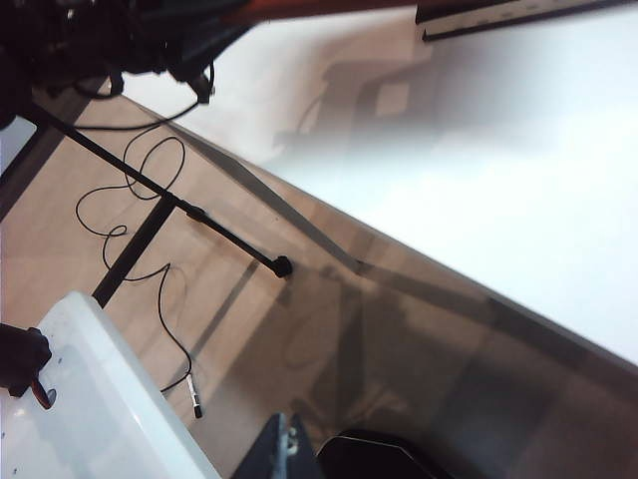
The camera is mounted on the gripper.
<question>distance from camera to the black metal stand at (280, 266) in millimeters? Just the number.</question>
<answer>1320</answer>
